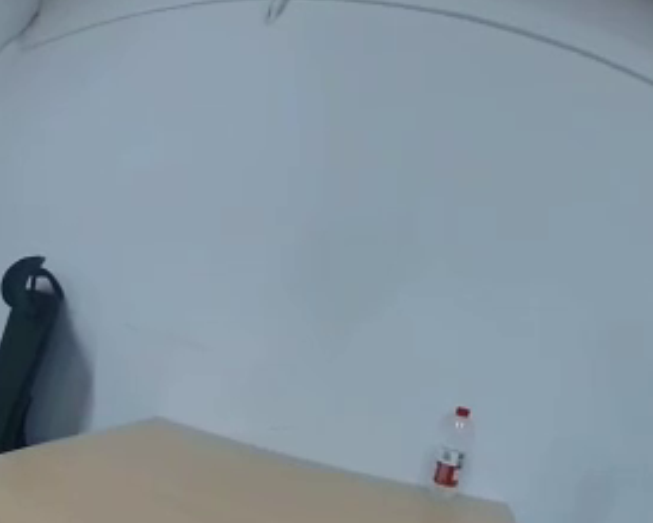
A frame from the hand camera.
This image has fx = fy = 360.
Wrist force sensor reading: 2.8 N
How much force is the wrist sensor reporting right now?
2.8 N
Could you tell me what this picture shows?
A plastic bottle stands near the edge of a light tan surface in front of a plain pale wall, with a dark object leaning at the left.
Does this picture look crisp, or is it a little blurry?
A little soft and blurry
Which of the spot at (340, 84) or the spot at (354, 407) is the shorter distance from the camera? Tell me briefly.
The spot at (354, 407), by the look of it.
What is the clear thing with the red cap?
It is a transparent plastic bottle.
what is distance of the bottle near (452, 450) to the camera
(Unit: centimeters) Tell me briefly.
About 70.0 cm from the camera.
